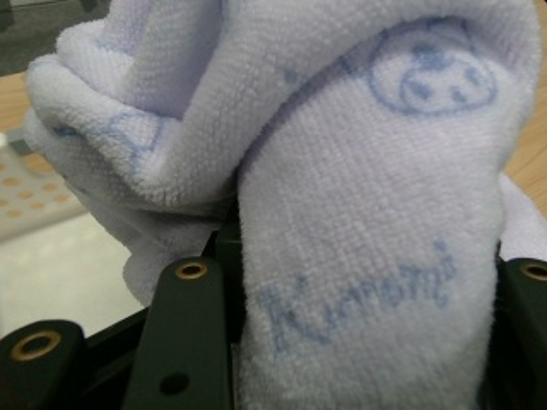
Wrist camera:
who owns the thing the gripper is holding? Can't tell who owns it from the photo.
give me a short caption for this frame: A robot gripper holds up a pale towel with blue cartoon print over a wooden surface.
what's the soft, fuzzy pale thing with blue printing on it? a towel
Along the viewing direction, how far away is the spot at 438,299? Answer in centimetres. 5.9
What's the distance to the towel @ 368,222 from the camera position? Answer in centimetres. 6.1
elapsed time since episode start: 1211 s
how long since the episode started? It's been 1211 s since the episode started.
Report the depth value at the spot at 211,323. Answer in centimetres. 6.3
please estimate depth for the spot at 276,98
Answer in centimetres. 6.6
